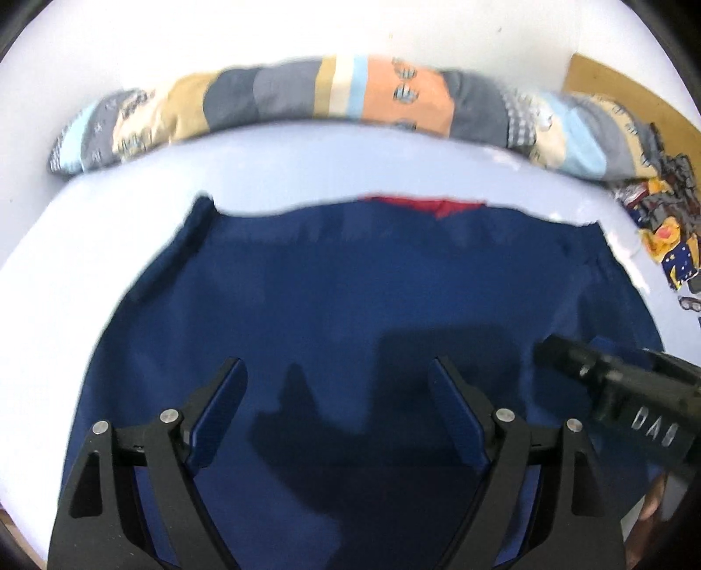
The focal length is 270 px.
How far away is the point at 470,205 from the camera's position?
23.8 cm

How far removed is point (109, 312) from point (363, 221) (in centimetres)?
26.4

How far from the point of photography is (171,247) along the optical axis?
195mm

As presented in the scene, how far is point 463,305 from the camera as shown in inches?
6.70

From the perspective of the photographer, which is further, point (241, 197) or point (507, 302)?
point (241, 197)

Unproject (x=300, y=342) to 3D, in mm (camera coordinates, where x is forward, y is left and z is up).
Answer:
(170, 23, -36)

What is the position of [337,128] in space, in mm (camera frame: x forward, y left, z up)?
(440, 0, 293)

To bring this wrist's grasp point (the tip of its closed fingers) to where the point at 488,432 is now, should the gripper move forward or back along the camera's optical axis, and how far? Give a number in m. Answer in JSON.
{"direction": "back", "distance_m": 0.070}

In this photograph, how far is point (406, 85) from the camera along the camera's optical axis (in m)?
0.38

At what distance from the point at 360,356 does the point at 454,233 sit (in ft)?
0.46

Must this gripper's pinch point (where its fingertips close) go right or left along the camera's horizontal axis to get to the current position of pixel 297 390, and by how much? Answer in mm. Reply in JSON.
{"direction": "left", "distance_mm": 24}

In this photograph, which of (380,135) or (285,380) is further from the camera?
(380,135)

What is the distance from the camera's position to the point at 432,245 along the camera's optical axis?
0.21 m

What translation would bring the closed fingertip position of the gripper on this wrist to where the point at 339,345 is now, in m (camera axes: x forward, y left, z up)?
(0.037, -0.002, -0.002)

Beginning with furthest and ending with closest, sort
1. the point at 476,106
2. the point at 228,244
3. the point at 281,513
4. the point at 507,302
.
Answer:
the point at 476,106, the point at 228,244, the point at 507,302, the point at 281,513

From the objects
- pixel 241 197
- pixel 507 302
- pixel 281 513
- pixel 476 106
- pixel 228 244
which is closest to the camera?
pixel 281 513

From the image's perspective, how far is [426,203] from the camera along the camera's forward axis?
9.85 inches

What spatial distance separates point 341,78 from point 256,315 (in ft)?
1.47

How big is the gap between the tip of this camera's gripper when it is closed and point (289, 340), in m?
0.05

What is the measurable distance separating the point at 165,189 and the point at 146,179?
9.3 centimetres

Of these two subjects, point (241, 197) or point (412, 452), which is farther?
point (241, 197)

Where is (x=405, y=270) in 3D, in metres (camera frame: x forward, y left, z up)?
(0.191, -0.049, 0.011)

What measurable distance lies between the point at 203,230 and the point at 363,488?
0.23m

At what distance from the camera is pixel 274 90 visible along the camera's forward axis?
0.39 metres

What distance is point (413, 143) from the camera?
405 millimetres

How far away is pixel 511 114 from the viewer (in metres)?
0.35

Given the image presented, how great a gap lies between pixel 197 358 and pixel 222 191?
23.6cm
